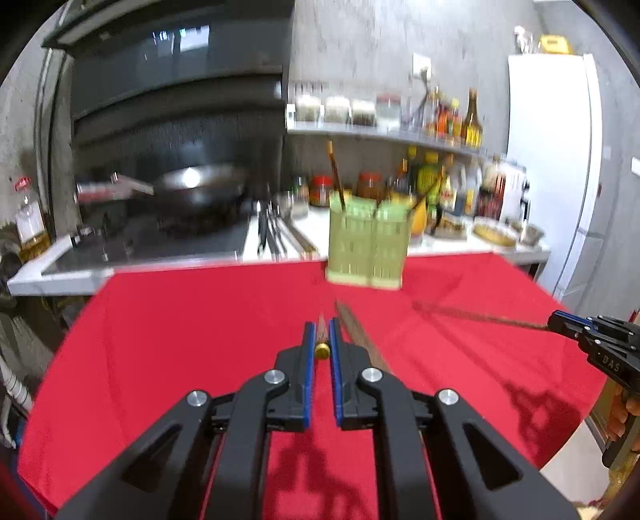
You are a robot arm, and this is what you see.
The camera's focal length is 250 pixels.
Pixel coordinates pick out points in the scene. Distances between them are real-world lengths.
Distance of the point at x=191, y=227 relative to the point at x=230, y=304? Tell me briefly. Answer: 0.360 m
Of the point at x=460, y=91 and the point at x=387, y=255, which is a longer way from the camera? Tell me briefly. Answer: The point at x=460, y=91 is the more distant one.
Is the point at x=191, y=227 nearer than 0.2 m to the camera or not? Answer: No
Say the depth of the point at x=352, y=271. Tell me briefly. Answer: It's about 0.425 m away.
the point at x=230, y=304 or the point at x=291, y=244 nearer to camera
Tell me briefly. Answer: The point at x=230, y=304, I think.
At what distance from the camera does the point at x=433, y=279 appear? Tell me briefly. Answer: The camera is 0.452 m from the point at x=433, y=279.
